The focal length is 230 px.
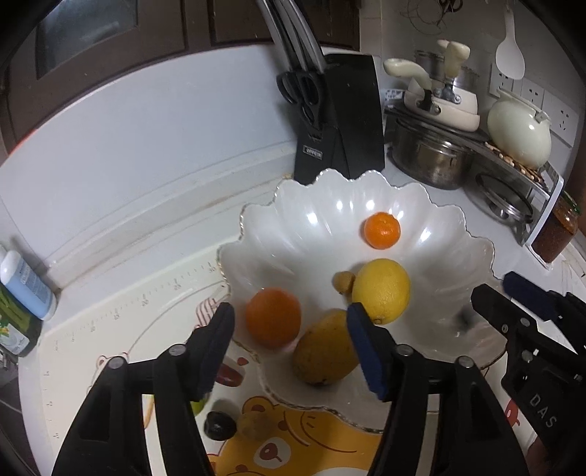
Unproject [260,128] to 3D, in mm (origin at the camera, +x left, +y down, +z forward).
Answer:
(49, -203, 339)

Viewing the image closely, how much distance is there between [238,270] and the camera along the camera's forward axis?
196 millimetres

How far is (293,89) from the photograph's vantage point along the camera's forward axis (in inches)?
9.89

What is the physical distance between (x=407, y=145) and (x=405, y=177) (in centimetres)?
6.8

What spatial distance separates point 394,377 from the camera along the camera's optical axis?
0.214ft

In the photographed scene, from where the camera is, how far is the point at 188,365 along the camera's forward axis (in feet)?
0.223

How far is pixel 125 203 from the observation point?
276 millimetres

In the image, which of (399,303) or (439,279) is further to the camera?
(439,279)

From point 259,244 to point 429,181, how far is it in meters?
0.375

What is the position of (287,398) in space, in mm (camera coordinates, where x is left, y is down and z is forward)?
(2, 87, 109)

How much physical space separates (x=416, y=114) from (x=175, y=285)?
507mm

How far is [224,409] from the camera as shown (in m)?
0.156

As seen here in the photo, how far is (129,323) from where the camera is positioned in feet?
0.692

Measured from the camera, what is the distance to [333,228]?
28.2 centimetres

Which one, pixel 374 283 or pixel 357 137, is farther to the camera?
pixel 357 137

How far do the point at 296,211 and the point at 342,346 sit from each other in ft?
0.552

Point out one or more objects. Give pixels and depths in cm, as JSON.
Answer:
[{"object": "cartoon bear mat", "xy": [110, 322], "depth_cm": 20.9}, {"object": "big orange", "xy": [273, 317], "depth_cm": 14.8}, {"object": "black knife block", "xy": [341, 121], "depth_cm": 26.8}, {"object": "mango", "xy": [324, 348], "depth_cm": 14.9}, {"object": "dark fruit", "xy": [219, 425], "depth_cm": 13.1}, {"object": "small mandarin", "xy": [382, 230], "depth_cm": 24.5}]

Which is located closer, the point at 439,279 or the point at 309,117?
the point at 439,279
